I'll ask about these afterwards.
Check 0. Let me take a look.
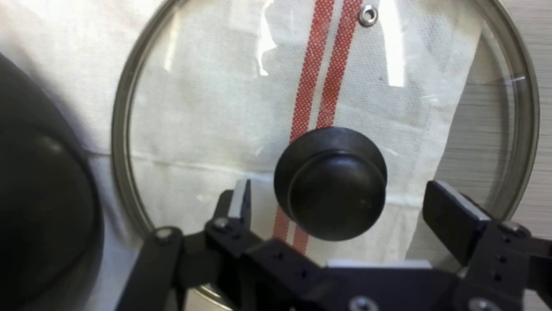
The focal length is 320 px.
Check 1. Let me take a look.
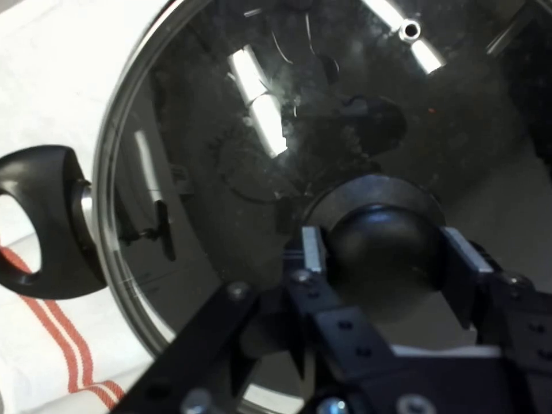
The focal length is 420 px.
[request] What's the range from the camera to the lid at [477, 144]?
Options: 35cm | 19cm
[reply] 19cm
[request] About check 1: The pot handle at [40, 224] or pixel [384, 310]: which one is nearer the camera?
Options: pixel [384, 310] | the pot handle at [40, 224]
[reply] pixel [384, 310]
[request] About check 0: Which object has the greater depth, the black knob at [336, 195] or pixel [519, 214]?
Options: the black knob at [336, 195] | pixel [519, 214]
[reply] pixel [519, 214]
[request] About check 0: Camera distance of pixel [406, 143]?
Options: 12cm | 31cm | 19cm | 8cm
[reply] 19cm
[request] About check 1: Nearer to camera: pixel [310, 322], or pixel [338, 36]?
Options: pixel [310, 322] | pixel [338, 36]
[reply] pixel [310, 322]
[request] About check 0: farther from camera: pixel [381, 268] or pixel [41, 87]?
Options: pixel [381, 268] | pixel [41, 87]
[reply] pixel [41, 87]
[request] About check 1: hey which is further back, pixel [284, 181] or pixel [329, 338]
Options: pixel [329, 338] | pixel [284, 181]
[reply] pixel [284, 181]
